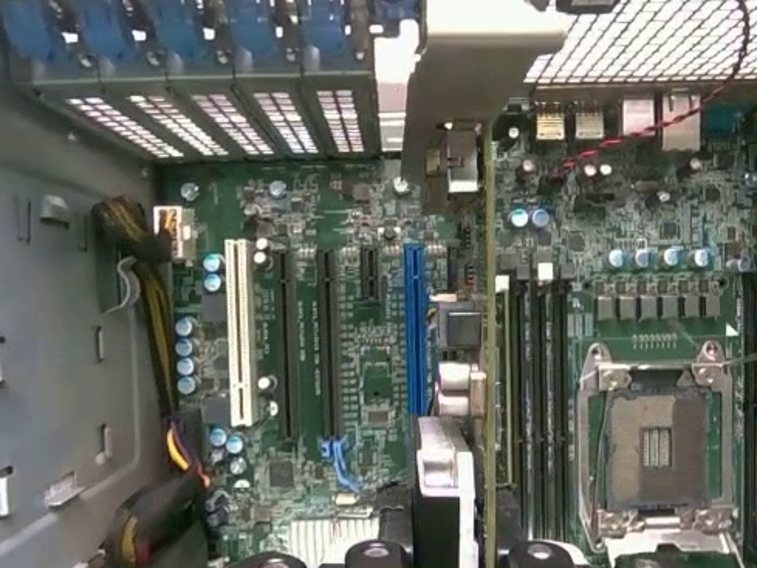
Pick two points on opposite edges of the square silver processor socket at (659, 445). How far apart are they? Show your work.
True size: about 7.7 cm
Edges: (577, 447), (732, 444)
Size in pixels = sqrt((732 - 577)^2 + (447 - 444)^2) = 155 px
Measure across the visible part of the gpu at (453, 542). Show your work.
True size: about 1.3 cm
Edges: (415, 542), (477, 542)
Size in pixels = 477 - 415 = 62 px
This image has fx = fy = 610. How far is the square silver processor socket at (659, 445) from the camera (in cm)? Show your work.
Distance from the camera = focal length * true size / size in pixels = 610 * 7.7 / 155 = 30.3 cm
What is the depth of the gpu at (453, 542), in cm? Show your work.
Distance from the camera = focal length * true size / size in pixels = 610 * 1.3 / 62 = 12.8 cm
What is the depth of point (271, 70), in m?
0.181
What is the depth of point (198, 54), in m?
0.177
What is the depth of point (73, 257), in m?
0.218
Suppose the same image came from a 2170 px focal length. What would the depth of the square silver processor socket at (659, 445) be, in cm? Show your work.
Distance from the camera = focal length * true size / size in pixels = 2170 * 7.7 / 155 = 107.8 cm
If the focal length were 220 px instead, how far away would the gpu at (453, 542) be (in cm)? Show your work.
Distance from the camera = focal length * true size / size in pixels = 220 * 1.3 / 62 = 4.6 cm
